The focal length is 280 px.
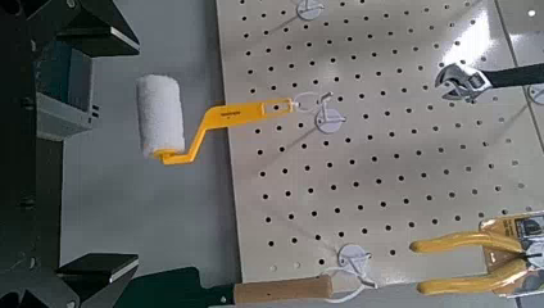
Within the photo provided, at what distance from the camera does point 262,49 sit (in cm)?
39.3

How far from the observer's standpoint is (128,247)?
1.238 ft

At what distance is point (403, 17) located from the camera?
390 mm

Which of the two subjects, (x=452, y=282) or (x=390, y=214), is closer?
(x=452, y=282)

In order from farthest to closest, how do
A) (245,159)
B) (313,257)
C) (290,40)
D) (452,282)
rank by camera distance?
1. (290,40)
2. (245,159)
3. (313,257)
4. (452,282)

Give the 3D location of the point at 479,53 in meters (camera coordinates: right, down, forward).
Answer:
(0.279, -0.140, 0.373)

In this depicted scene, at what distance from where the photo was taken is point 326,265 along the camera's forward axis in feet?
1.088

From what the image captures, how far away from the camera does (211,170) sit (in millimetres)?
393

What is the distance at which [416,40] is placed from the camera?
15.05 inches

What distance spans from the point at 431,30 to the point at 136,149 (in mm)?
453

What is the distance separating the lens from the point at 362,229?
1.109 feet

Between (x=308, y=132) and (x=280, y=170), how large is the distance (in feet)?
0.202

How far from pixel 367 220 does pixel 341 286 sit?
0.278 ft

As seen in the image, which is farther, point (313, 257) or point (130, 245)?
point (130, 245)

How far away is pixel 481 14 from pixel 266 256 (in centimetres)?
44.0

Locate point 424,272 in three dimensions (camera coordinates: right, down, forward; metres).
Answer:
(0.178, 0.138, 0.325)

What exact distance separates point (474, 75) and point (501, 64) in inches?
5.45

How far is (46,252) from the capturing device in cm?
37.9

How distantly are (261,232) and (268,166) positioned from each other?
84 millimetres

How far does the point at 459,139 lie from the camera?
35.3 cm

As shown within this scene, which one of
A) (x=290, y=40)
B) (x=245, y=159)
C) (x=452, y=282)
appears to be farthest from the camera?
(x=290, y=40)

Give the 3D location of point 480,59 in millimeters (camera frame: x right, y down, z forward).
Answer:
(280, -130, 371)

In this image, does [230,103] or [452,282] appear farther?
[230,103]
